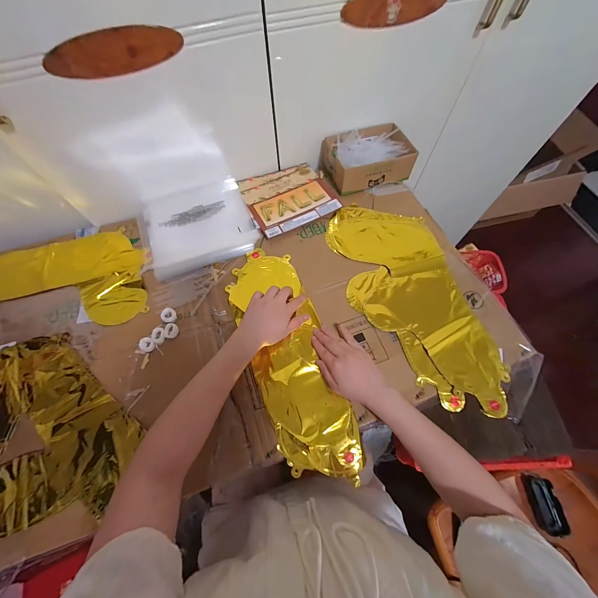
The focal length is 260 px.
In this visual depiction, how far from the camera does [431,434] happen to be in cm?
36.7

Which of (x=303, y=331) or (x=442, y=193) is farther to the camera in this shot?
(x=442, y=193)

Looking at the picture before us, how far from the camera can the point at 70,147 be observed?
46.0cm

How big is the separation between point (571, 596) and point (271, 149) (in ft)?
2.648

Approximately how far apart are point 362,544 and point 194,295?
17.59 inches

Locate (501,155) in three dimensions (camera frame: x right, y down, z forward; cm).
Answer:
(87.5, -61.9, 111.0)

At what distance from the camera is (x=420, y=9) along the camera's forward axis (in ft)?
1.484

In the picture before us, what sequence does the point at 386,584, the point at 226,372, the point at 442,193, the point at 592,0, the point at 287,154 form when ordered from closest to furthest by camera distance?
the point at 386,584, the point at 226,372, the point at 287,154, the point at 592,0, the point at 442,193

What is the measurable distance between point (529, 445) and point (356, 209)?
2.229ft

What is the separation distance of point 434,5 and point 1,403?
1005 millimetres

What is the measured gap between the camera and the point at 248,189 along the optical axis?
0.621 metres

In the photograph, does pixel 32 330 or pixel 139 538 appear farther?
pixel 32 330

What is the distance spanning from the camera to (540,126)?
3.065 ft

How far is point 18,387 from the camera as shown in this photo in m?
0.431

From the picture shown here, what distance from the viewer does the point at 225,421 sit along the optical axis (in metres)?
0.415

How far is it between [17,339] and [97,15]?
622 millimetres

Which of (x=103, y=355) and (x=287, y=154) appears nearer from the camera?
(x=103, y=355)

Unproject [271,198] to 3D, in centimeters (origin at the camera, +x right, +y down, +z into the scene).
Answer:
(-6.5, -24.0, 61.1)

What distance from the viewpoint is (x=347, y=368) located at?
0.401m

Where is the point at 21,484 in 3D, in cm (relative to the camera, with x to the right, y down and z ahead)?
(-40.9, 27.4, 37.9)

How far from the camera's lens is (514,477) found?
2.268ft

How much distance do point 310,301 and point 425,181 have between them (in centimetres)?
143.6

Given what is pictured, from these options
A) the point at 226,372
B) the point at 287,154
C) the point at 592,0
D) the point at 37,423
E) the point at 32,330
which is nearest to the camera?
the point at 226,372
